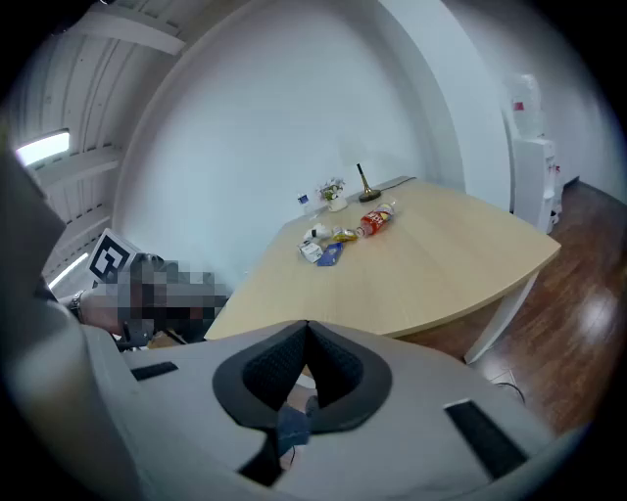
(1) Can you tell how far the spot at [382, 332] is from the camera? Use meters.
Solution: roughly 0.218 meters
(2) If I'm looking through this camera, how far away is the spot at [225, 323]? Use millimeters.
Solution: roughly 447 millimeters
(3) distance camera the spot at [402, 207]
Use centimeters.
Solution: roughly 52.8 centimeters
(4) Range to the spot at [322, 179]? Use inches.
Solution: roughly 39.7 inches
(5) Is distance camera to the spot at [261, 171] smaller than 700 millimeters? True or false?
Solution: false
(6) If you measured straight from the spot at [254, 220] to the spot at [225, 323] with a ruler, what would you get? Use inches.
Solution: roughly 39.2 inches
